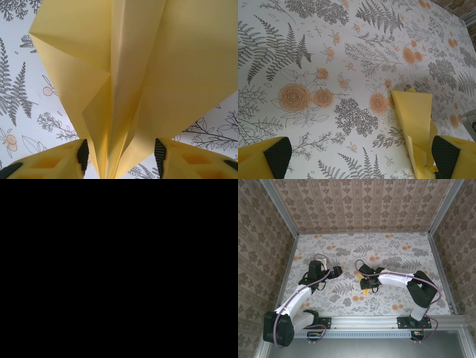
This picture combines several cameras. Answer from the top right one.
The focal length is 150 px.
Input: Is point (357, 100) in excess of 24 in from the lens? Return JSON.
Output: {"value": false}
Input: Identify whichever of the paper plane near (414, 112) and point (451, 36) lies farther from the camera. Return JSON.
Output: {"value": "point (451, 36)"}
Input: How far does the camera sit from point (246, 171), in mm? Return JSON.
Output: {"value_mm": 60}
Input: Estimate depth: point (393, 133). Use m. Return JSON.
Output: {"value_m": 0.273}
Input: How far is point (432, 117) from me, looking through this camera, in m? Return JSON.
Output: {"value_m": 0.350}
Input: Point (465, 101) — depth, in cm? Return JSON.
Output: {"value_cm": 46.3}
